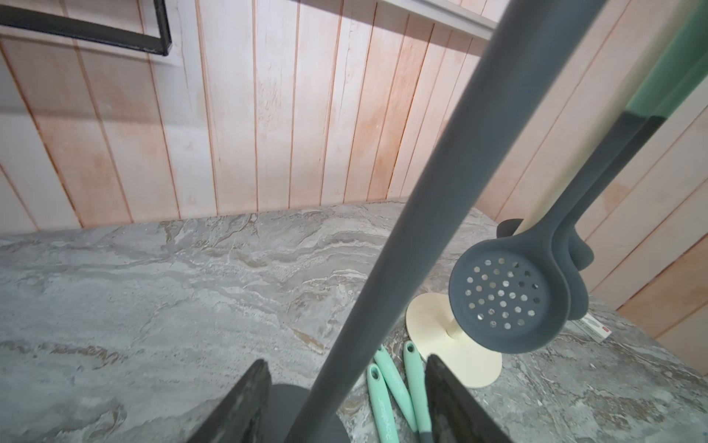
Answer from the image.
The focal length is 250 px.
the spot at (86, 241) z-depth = 0.362 m.
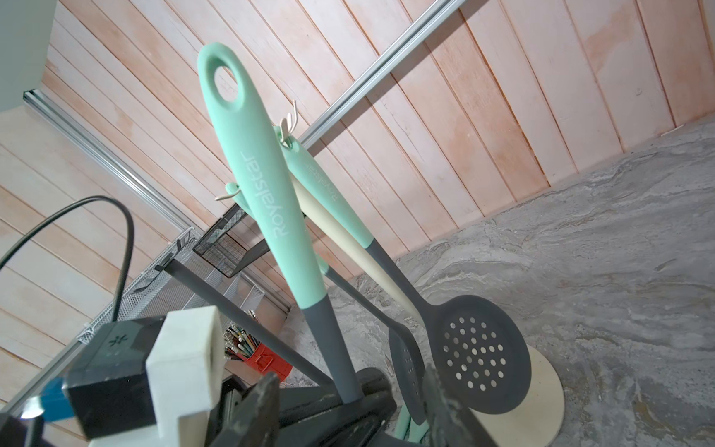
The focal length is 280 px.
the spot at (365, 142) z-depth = 0.641 m.
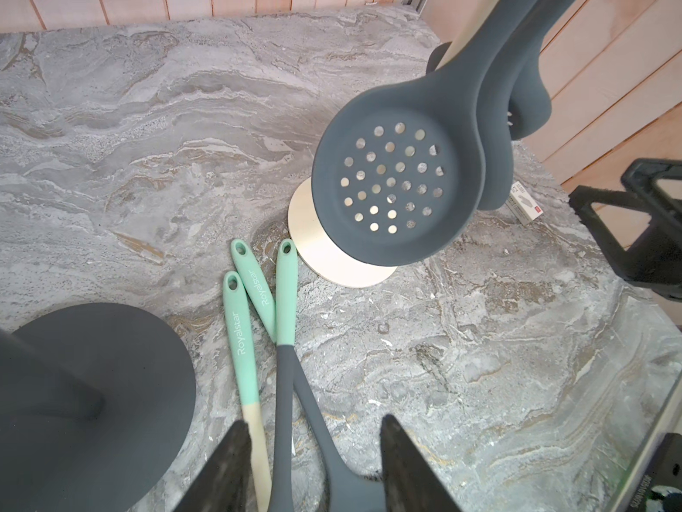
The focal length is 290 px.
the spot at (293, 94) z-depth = 0.391 m.
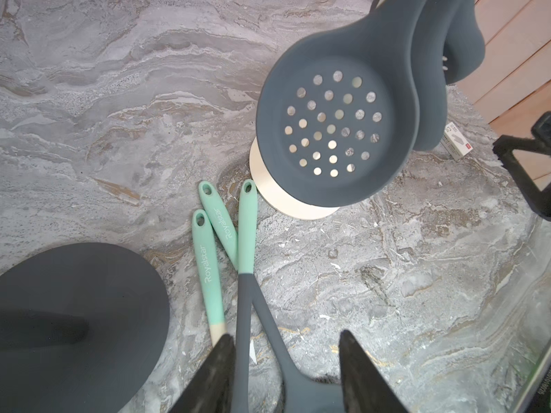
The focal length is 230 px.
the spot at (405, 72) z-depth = 0.130 m.
